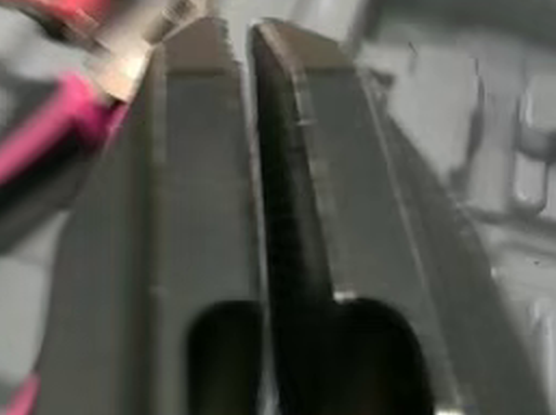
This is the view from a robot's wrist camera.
1. Roughly how far is the spot at (513, 89) from the spot at (113, 55) in the actual scene?
[A] 4.1 inches [B] 2.5 inches
A
2. Roughly how far is the spot at (314, 87) from the spot at (554, 329) in the actual scene?
[A] 4.6 inches [B] 6.5 inches
A
3. Roughly how far is the spot at (366, 176) from the spot at (518, 362) in the actual scene (inches)?
0.7 inches
4. Judging by depth only, is the spot at (5, 173) nearer to the viewer than the spot at (518, 362)?
[A] No [B] Yes
A
5. Is the spot at (513, 89) set back farther from the camera than the spot at (314, 87)?
[A] Yes [B] No
A
